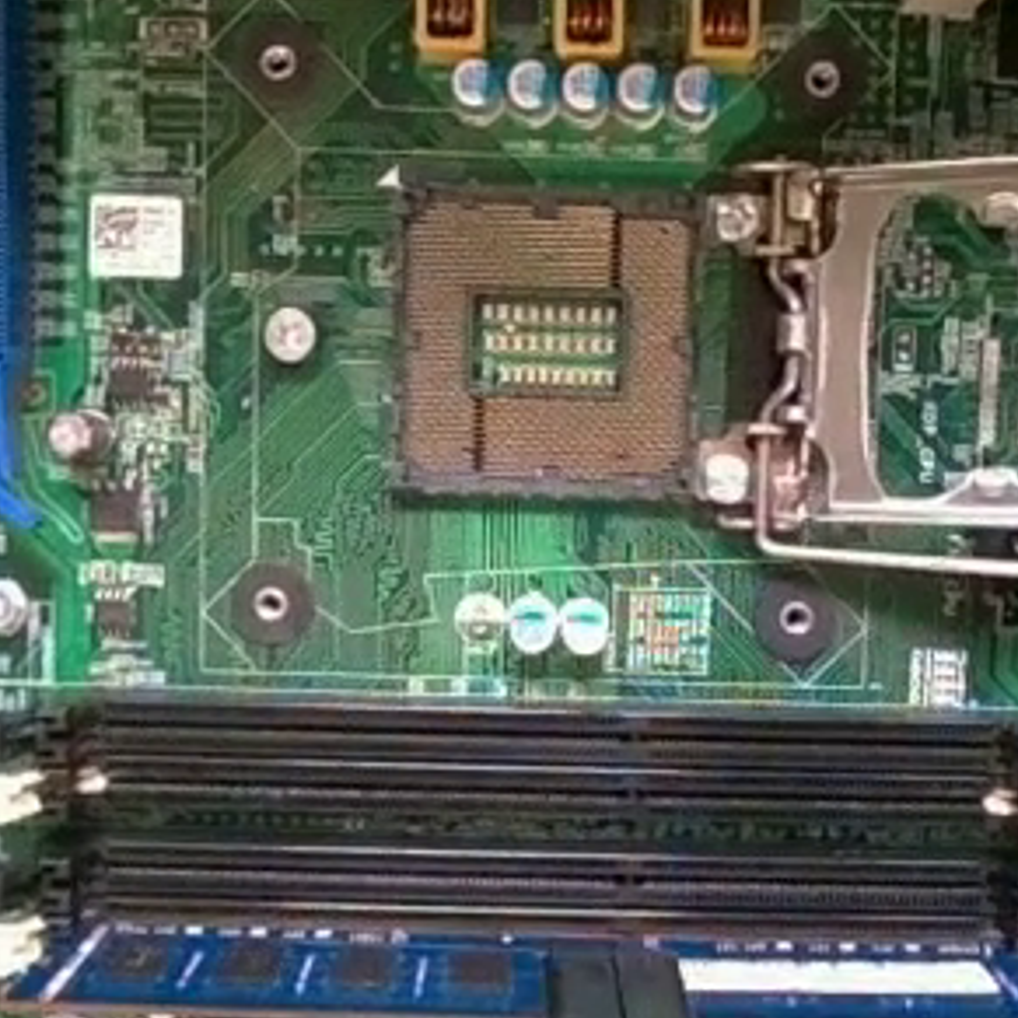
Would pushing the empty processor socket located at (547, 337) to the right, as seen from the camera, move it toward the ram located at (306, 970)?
no
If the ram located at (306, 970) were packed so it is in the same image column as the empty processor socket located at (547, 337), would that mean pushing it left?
no
